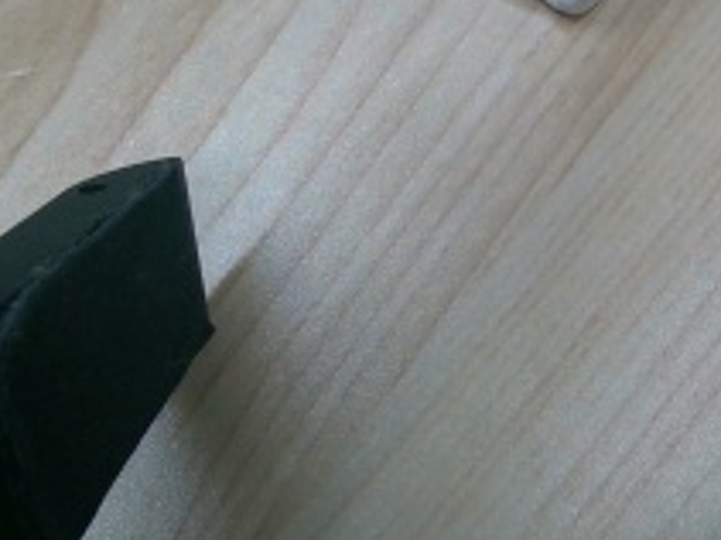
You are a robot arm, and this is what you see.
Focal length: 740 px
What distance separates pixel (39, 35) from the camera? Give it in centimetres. Estimated at 12.2 centimetres.
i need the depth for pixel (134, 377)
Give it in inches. Depth: 3.2 inches.
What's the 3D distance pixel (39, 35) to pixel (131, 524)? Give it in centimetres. Roughly 7.4 centimetres in a straight line.
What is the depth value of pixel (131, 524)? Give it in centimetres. 9.7 centimetres.
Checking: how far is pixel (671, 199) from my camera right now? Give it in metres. I'd say 0.099 metres.
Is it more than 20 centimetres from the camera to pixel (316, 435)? no
